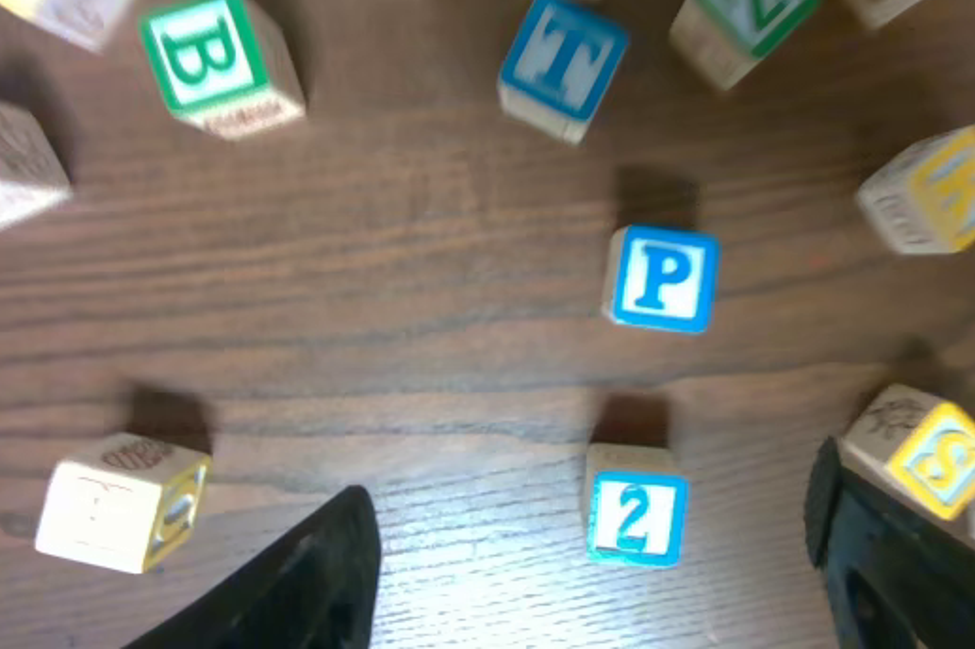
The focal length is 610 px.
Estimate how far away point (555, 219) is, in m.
0.213
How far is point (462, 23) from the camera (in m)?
0.206
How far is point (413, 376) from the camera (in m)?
0.213
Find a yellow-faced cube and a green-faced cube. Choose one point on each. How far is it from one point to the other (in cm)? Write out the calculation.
Yellow-faced cube: pixel (127, 485), depth ≈ 18.0 cm
Green-faced cube: pixel (747, 6), depth ≈ 18.3 cm
Difference in the image plane ≈ 23.3 cm
Depth difference = 18.3 − 18.0 = 0.3 cm
Straight-line distance = √(difference in the image plane² + depth difference²) = √(23.3² + 0.3²) = 23.3 cm
